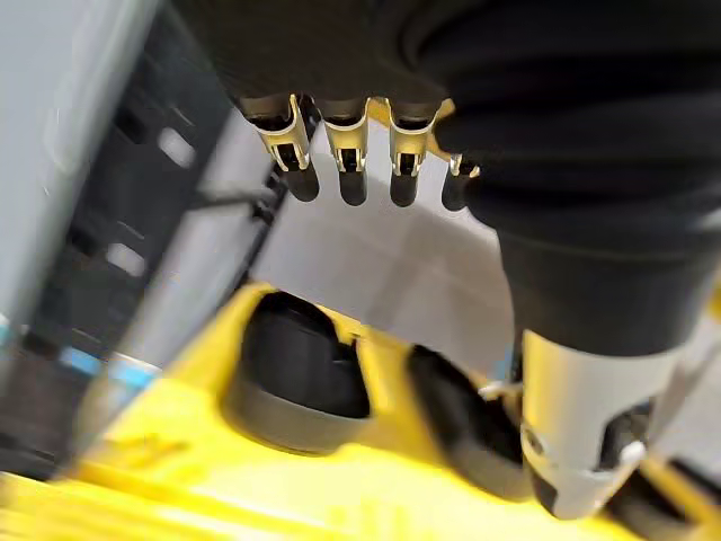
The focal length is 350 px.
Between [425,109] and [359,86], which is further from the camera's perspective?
[425,109]

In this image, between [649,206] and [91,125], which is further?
[91,125]

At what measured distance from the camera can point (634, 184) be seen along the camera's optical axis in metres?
0.047

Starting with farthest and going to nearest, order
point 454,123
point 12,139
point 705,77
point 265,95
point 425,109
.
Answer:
point 12,139 > point 425,109 > point 265,95 > point 454,123 > point 705,77

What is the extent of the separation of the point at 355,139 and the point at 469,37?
0.119 metres

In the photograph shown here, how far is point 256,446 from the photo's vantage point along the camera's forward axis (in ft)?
0.974

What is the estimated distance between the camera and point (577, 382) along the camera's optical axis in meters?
0.064

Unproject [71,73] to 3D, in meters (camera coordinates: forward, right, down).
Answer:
(0.180, -0.153, -0.112)

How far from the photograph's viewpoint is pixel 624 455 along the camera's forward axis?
0.068 m

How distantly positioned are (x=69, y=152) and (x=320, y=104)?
0.484 ft

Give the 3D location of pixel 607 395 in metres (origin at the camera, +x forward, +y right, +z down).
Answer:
(0.063, 0.042, 0.018)

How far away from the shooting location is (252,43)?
68 mm

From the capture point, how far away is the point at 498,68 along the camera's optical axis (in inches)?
1.95

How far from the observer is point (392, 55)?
0.059m

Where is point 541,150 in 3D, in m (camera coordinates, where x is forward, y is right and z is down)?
(0.051, 0.025, -0.020)

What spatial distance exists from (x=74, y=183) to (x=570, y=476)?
0.250m

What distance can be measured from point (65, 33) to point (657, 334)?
271 millimetres

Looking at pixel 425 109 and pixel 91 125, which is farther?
pixel 91 125

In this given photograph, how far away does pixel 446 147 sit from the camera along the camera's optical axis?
6.6 centimetres

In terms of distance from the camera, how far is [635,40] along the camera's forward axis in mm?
39

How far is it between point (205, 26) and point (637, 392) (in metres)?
0.103

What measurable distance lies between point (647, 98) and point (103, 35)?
0.245 m

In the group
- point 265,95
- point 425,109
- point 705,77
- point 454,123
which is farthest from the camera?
point 425,109
